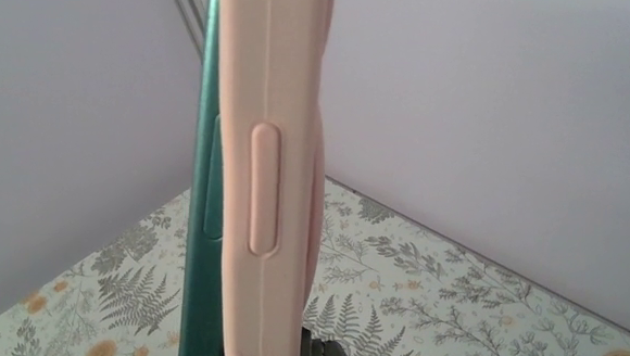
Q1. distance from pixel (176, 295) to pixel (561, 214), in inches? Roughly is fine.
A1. 17 inches

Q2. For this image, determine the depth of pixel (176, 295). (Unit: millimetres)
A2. 571 millimetres

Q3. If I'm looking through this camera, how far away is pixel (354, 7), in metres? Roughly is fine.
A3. 0.45 metres

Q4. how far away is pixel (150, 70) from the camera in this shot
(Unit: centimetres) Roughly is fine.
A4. 71 centimetres

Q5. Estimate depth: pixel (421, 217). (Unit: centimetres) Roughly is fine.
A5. 56 centimetres

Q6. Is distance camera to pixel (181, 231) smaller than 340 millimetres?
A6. no

